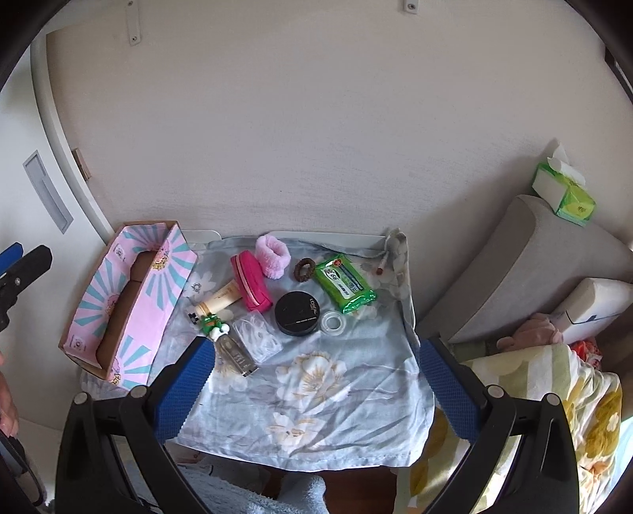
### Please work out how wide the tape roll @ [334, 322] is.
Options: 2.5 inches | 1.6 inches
1.6 inches

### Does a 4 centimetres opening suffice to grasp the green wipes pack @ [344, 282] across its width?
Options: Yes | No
No

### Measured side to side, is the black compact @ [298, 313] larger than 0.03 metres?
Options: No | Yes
Yes

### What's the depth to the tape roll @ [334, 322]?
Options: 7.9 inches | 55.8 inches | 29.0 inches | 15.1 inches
15.1 inches

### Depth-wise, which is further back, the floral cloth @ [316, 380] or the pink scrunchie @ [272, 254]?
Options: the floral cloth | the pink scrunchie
the pink scrunchie

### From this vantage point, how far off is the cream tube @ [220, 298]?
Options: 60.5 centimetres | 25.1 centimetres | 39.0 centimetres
39.0 centimetres

